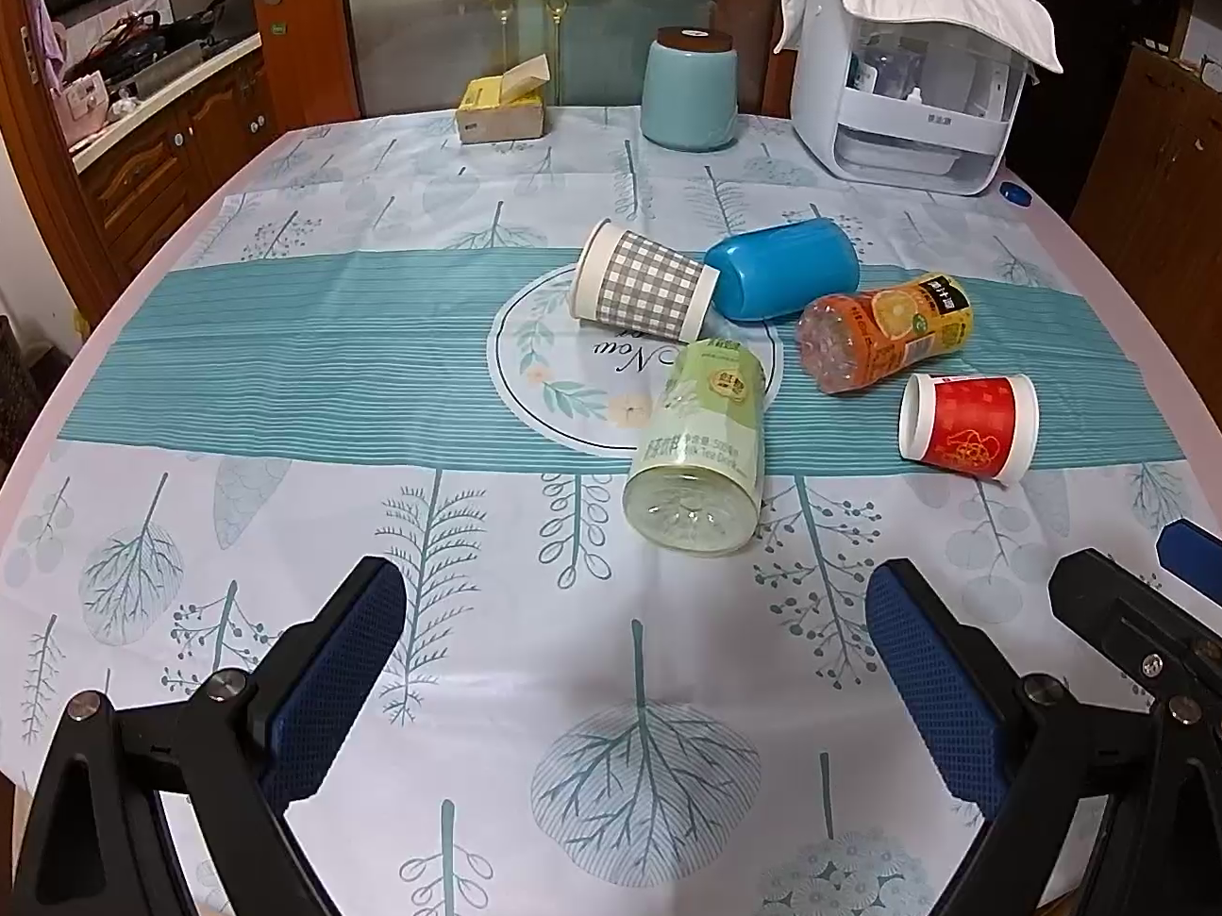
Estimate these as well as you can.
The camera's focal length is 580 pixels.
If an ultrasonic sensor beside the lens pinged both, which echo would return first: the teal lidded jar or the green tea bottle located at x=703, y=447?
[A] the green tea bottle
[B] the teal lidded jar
A

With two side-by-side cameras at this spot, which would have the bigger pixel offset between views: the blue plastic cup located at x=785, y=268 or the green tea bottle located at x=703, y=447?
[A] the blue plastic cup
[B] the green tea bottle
B

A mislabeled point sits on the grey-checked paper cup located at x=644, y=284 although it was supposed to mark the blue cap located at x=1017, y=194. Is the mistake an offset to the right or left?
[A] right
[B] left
B

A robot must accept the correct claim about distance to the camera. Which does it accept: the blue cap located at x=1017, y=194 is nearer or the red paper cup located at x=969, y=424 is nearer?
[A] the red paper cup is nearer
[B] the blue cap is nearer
A

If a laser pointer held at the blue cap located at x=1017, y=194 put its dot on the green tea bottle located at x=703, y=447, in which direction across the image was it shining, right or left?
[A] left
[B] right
A

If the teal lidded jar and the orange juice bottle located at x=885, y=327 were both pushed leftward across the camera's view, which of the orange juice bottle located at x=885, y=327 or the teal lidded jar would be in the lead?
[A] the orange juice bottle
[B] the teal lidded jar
B

